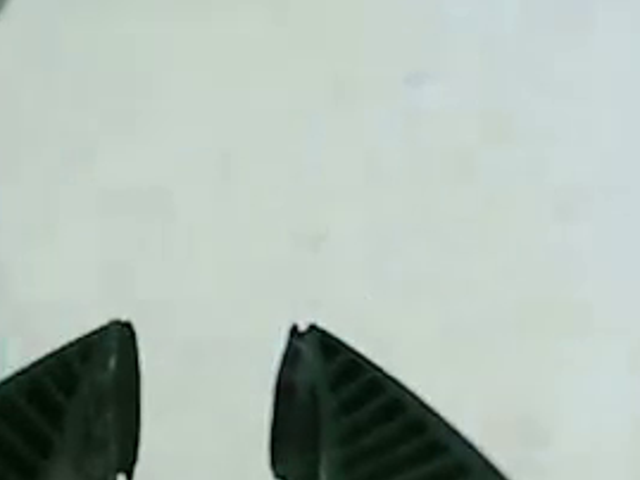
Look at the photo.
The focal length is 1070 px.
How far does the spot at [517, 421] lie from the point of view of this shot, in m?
0.248 m.
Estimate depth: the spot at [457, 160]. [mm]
291 mm.
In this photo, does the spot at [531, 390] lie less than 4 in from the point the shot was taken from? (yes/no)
No.
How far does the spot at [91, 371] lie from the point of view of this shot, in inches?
4.8 in.
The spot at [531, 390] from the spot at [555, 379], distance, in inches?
0.3 in.
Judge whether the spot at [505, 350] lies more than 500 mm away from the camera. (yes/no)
No.
